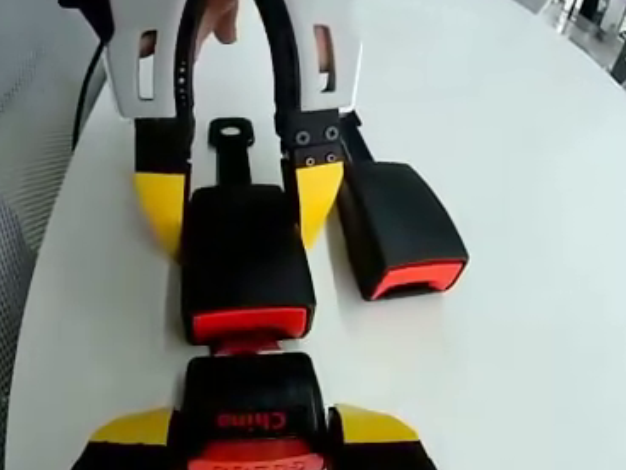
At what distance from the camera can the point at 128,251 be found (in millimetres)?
160

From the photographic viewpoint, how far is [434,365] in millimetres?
154

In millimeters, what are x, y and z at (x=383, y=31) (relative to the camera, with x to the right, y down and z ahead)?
(98, -247, 388)

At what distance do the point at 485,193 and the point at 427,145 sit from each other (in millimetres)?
55

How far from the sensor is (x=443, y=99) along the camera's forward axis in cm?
30.6

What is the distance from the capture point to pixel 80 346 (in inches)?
4.98

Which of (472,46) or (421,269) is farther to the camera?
(472,46)

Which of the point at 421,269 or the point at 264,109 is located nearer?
the point at 421,269

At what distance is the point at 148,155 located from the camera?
0.125m

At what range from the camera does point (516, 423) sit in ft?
0.467

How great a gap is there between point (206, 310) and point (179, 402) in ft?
0.137

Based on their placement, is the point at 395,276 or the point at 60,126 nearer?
the point at 395,276

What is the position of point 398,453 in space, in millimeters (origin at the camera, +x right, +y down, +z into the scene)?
(24, 54, 78)

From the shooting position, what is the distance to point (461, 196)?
8.99 inches

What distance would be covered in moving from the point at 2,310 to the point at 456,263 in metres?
0.224

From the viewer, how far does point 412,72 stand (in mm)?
327

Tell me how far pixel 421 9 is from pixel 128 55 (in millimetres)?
562

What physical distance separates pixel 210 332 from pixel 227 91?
0.658 ft

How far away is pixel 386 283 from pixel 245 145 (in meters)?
0.119

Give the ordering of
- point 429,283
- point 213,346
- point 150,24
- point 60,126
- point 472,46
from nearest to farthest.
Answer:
1. point 150,24
2. point 213,346
3. point 429,283
4. point 60,126
5. point 472,46

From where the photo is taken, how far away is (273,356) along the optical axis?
0.400 feet

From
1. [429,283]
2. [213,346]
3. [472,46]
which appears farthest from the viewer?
[472,46]

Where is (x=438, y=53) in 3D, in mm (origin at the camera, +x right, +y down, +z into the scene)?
(158, -214, 374)
